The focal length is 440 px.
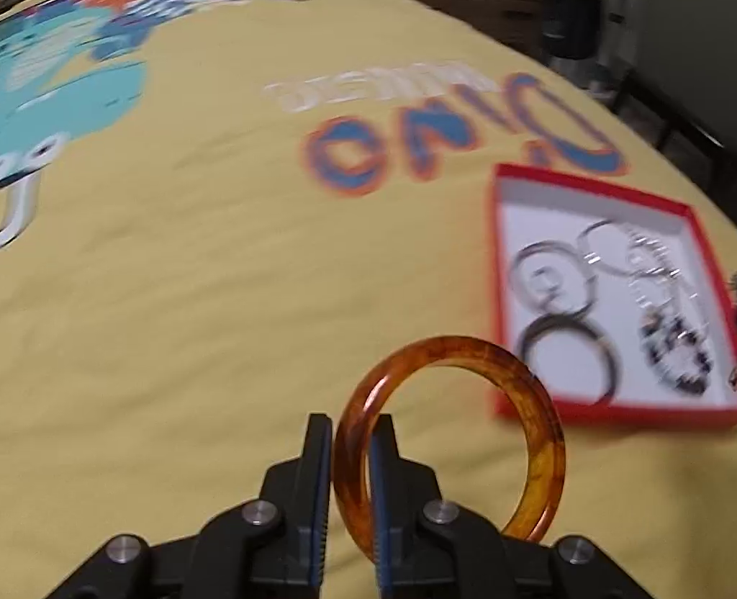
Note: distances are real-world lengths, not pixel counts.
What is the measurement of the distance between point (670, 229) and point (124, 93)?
0.679m

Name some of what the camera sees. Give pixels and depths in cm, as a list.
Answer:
- yellow dinosaur bedspread (156,330): 27.4 cm

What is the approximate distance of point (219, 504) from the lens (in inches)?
8.30

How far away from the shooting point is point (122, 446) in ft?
0.742

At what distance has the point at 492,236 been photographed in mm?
319

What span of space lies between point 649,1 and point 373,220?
101.4 centimetres

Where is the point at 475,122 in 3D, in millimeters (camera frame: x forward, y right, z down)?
(428, 113, -186)

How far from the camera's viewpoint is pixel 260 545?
0.067 metres

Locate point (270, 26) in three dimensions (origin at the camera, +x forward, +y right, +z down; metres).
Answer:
(0.660, -0.168, -0.482)

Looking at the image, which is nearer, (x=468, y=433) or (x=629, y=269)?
(x=468, y=433)

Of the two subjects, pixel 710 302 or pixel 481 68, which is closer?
pixel 710 302

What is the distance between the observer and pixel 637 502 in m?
0.208

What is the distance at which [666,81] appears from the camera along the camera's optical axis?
0.794 meters

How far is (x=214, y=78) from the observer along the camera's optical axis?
1.678 ft

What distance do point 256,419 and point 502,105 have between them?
435 mm

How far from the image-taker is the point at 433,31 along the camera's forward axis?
0.669 m

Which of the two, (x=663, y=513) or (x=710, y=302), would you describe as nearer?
(x=663, y=513)

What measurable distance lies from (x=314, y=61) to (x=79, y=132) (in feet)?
1.067
